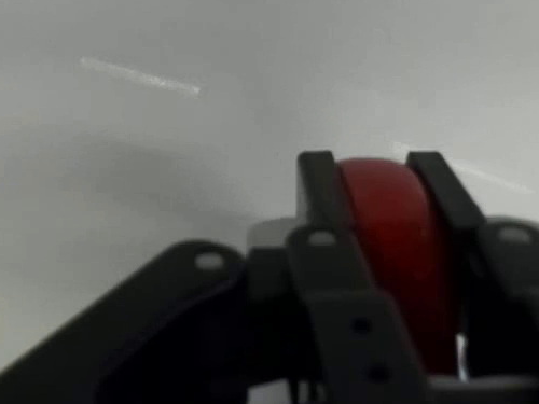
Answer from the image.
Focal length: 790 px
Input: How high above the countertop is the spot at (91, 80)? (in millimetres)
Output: roughly 0 mm
